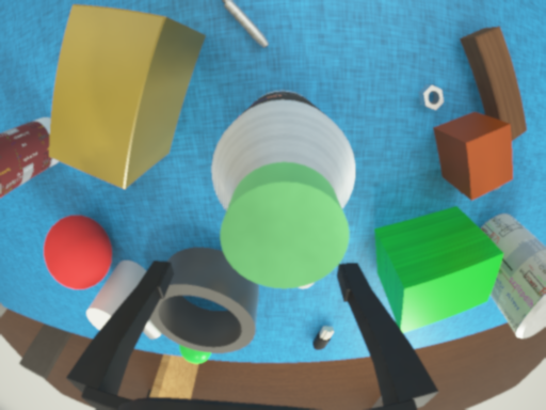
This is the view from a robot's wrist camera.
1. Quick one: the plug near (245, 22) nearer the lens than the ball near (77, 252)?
yes
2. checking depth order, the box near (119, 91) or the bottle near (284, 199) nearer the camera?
It looks like the bottle is nearer.
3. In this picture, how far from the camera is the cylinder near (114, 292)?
0.202 m.
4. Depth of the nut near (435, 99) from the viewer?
0.159 m, roughly.
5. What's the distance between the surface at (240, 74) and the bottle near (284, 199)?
That's roughly 0.139 m.
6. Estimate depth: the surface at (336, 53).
0.153 m.
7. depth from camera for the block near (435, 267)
Approximately 0.154 m.
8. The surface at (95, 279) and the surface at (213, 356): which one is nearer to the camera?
The nearer one is the surface at (95, 279).
